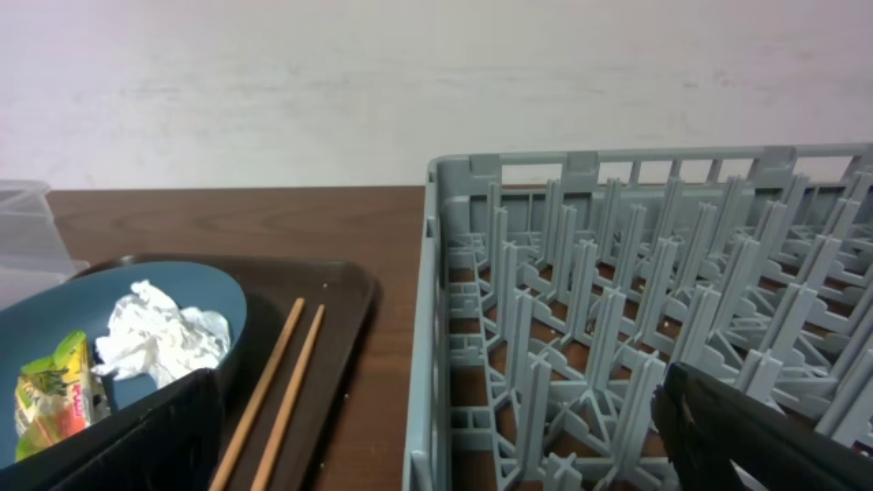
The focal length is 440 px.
**Where is the round blue dish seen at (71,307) left-right relative to the gripper fingers, and how far? Use inches.**
left: 11.4 in

**Tell me how much farther the gripper must advance to line up with the round blue dish. Use inches.**
~8.8 in

